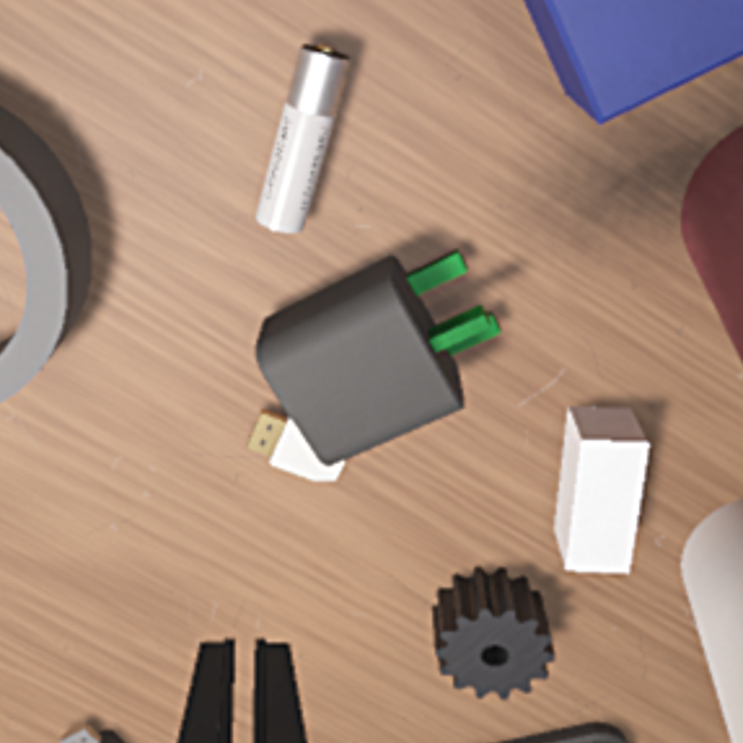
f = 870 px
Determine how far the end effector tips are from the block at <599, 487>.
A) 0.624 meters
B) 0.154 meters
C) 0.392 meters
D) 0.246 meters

B)

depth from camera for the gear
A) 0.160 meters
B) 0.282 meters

B)

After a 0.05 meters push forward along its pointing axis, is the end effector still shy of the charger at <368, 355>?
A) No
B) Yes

B)

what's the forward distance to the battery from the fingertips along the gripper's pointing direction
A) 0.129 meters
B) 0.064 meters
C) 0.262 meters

A)

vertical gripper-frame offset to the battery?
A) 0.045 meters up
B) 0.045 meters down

A)

